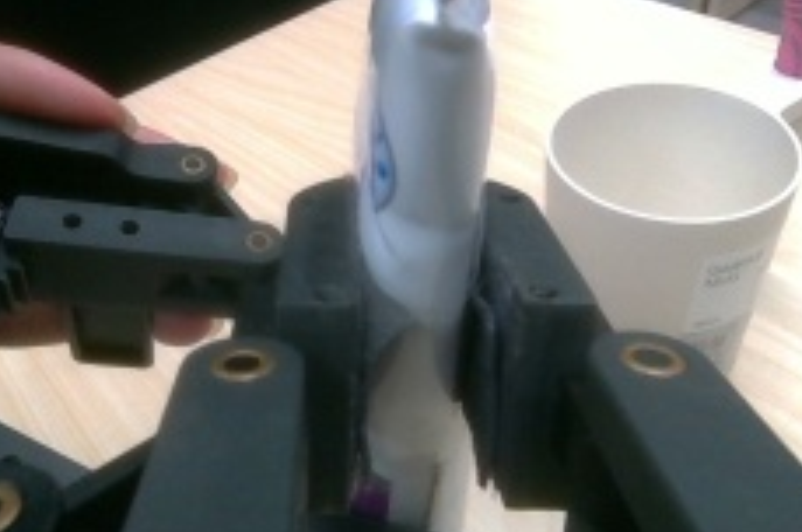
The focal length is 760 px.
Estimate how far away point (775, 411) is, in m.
0.265
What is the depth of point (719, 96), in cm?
25.3
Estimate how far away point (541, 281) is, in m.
0.078
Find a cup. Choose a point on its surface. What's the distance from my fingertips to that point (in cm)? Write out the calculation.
Where the fingertips would meet: pixel (394, 233), depth: about 11.2 cm
Cup: pixel (674, 159), depth: about 27.4 cm
Ahead = object depth - fingertip depth = 27.4 - 11.2 = 16.2 cm
Right of the fingertips: about 11.4 cm
Down from the fingertips: about -1.7 cm
Distance = sqrt(ahead^2 + right^2 + down^2) = sqrt(16.2^2 + 11.4^2 + (-1.7)^2) = 19.9 cm
